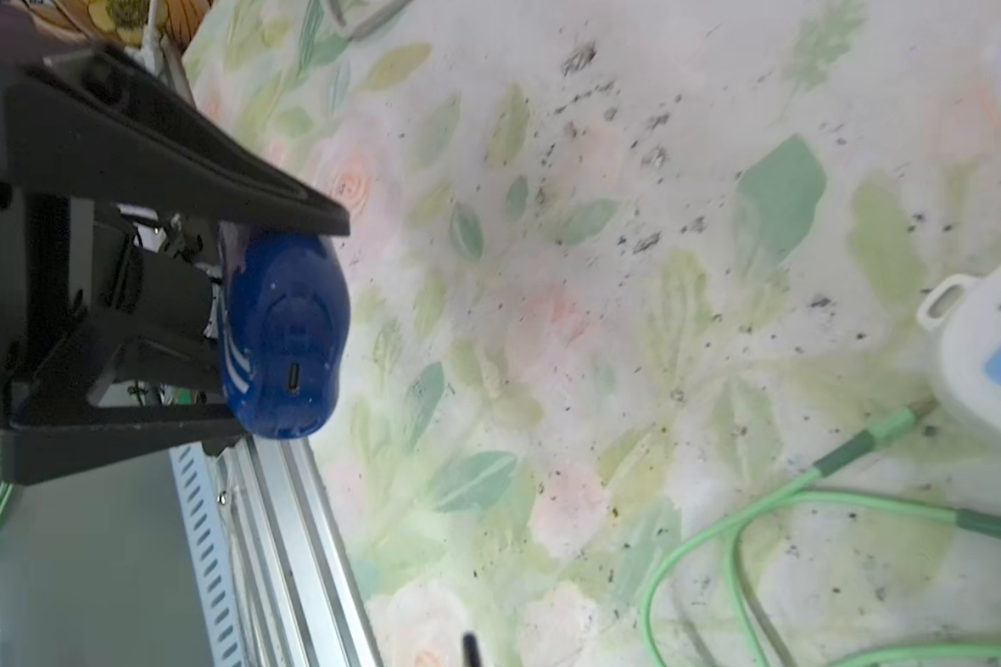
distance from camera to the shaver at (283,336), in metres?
0.160 m
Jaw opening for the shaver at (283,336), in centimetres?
3.6 cm
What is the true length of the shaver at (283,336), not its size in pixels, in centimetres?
5.7 cm
